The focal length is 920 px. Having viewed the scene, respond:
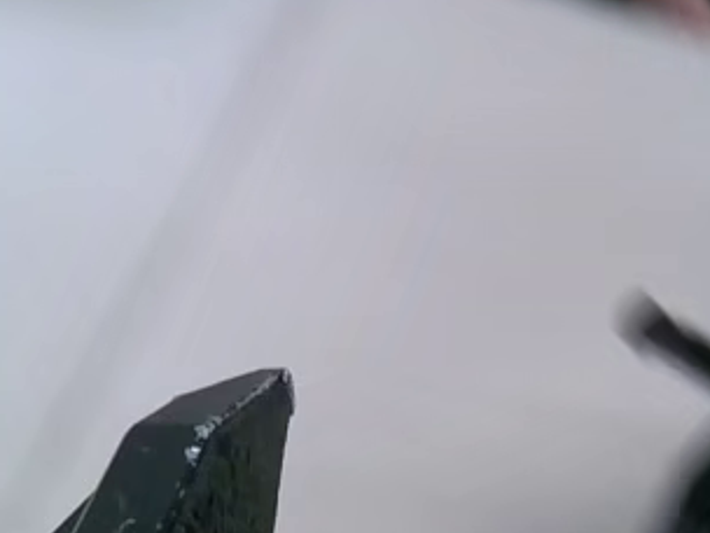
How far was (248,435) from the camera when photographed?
0.085 metres

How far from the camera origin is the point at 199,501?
7.1 centimetres

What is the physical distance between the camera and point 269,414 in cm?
9.2

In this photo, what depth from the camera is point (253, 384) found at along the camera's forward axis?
92 mm

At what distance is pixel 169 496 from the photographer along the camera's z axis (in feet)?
0.226
